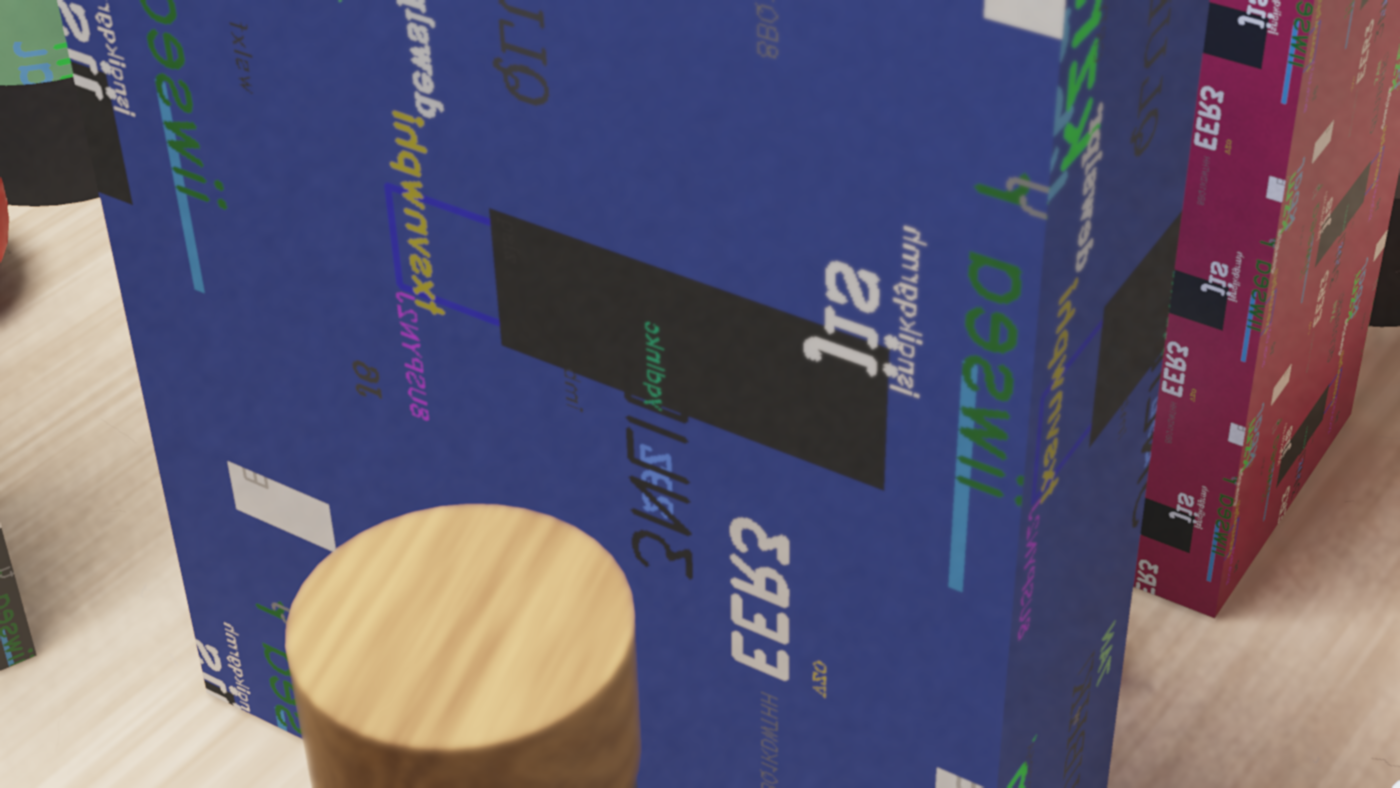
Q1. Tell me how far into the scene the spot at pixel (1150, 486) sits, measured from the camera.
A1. 51.8 cm

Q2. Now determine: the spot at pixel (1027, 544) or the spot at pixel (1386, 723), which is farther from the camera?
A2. The spot at pixel (1386, 723)

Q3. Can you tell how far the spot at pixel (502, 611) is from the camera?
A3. 20.6 cm

